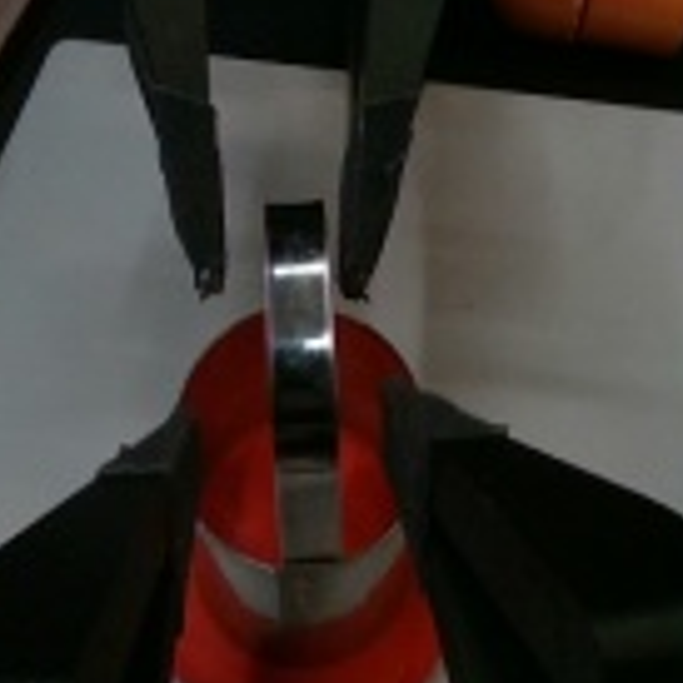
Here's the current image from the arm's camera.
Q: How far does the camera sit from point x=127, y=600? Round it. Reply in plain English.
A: It's about 9 cm away.
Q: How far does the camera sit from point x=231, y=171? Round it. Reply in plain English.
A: It's about 27 cm away.
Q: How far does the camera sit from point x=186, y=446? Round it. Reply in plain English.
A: It's about 13 cm away.
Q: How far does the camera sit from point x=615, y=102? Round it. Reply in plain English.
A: It's about 29 cm away.
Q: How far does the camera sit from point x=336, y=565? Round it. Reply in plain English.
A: It's about 15 cm away.
